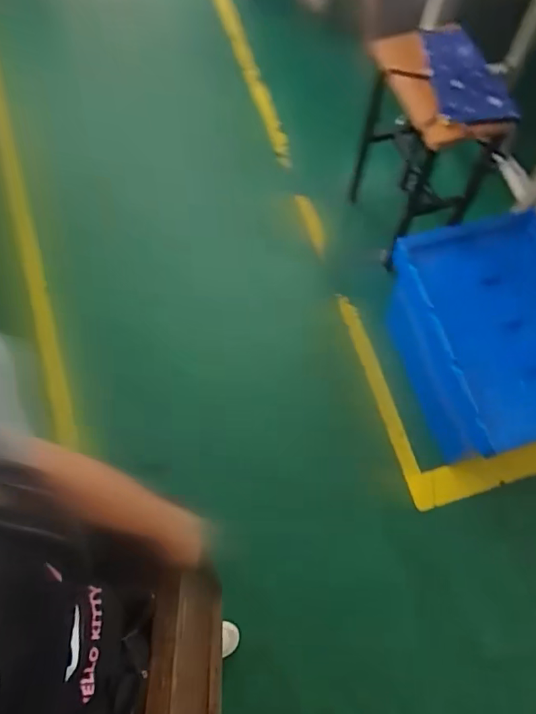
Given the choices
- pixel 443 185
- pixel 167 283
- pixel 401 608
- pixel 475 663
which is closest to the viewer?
pixel 475 663

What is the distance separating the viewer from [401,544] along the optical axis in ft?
4.312

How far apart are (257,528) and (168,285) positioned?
4.493ft

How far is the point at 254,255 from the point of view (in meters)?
2.393

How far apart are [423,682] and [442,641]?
116 millimetres

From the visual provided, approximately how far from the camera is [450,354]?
1.124 metres

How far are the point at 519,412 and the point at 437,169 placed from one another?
0.671 meters

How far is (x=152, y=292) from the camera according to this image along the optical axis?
2.530 metres

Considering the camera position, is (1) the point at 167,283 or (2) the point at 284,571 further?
(1) the point at 167,283

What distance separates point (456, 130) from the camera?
118.8 cm

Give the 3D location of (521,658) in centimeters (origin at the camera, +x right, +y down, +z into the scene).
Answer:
(64.1, 76.3, 107.9)

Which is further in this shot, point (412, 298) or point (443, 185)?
point (443, 185)

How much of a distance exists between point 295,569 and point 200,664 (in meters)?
0.562

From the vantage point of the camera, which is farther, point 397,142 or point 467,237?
point 397,142

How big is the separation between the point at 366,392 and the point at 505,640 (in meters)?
0.758

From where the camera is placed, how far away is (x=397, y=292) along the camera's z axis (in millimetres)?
1275

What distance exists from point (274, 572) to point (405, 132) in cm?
127.8

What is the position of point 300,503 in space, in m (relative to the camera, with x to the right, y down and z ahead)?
(0.098, 0.450, 1.415)

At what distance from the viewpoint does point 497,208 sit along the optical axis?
4.443 ft

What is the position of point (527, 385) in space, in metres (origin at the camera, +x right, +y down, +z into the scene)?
(0.622, 0.078, 1.141)

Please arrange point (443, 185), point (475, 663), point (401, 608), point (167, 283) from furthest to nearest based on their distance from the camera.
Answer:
point (167, 283) → point (443, 185) → point (401, 608) → point (475, 663)

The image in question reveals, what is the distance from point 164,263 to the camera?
245.7 cm

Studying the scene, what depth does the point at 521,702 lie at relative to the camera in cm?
102.6
